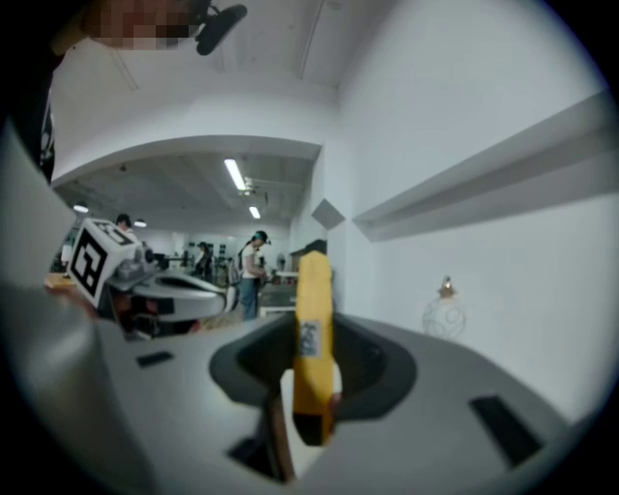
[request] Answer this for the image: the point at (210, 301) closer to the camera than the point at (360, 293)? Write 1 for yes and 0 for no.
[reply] 1
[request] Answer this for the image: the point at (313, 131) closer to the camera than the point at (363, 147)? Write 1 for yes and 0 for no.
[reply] 0
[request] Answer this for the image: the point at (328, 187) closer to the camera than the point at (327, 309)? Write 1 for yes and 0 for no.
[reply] 0
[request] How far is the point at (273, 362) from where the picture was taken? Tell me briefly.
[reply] Around 73 mm.
